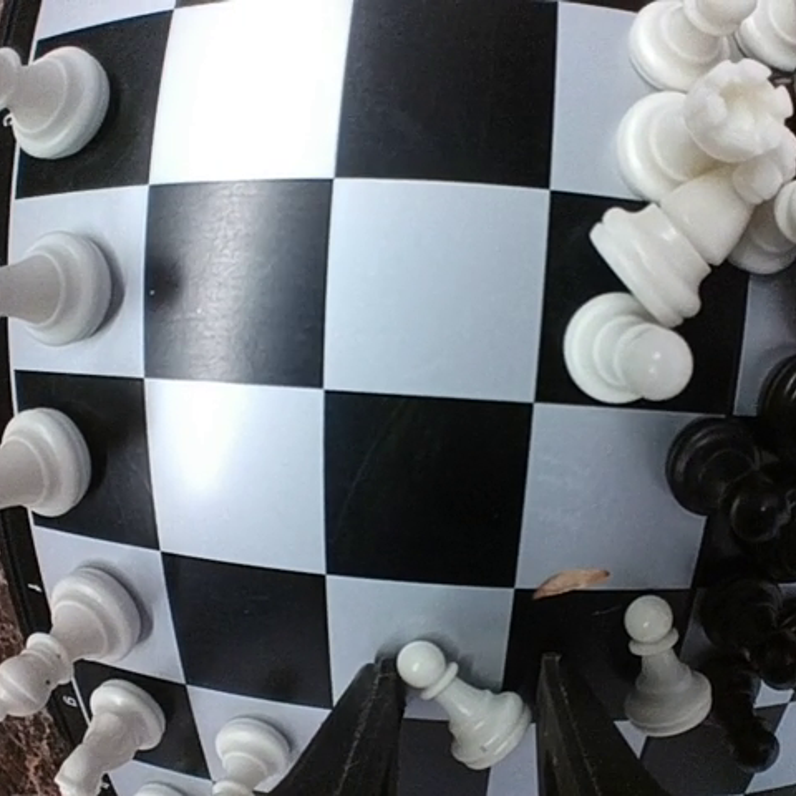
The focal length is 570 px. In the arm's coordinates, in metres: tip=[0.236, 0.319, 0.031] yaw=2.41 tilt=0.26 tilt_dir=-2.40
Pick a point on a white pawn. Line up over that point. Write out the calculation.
White pawn: pixel (486, 722)
Where the gripper would land: (467, 687)
Offset right in the image ≈ 0.003 m
Offset up in the image ≈ 0.001 m
Image right, in the arm's axes = (cos(yaw), sin(yaw)) = (cos(2.41), sin(2.41)) = (-0.744, 0.668)
Image up, in the arm's axes = (-sin(yaw), cos(yaw)) = (-0.668, -0.744)
Move = offset right · image right + offset up · image up = 0.003 · (-0.744, 0.668) + 0.001 · (-0.668, -0.744) = (-0.003, 0.001) m
Goal = tip + move = (0.236, 0.319) + (-0.003, 0.001) = (0.233, 0.320) m
Distance to move = √((-0.003)² + 0.001²) = 0.003 m
Lined up already (within 0.02 m)? 0.003 < 0.02, so yes
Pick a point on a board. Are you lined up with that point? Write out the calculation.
Board: pixel (342, 198)
Where the gripper would land: (467, 687)
Offset right in the image ≈ -0.017 m
Offset up in the image ≈ 0.083 m
Image right, in the arm's axes = (cos(yaw), sin(yaw)) = (cos(2.41), sin(2.41)) = (-0.744, 0.668)
Image up, in the arm's axes = (-sin(yaw), cos(yaw)) = (-0.668, -0.744)
Move = offset right · image right + offset up · image up = -0.017 · (-0.744, 0.668) + 0.083 · (-0.668, -0.744) = (-0.043, -0.073) m
Goal = tip + move = (0.236, 0.319) + (-0.043, -0.073) = (0.193, 0.246) m
Distance to move = √((-0.043)² + (-0.073)²) = 0.085 m
Lined up (within 0.02 m)? 0.085 ≥ 0.02, so no
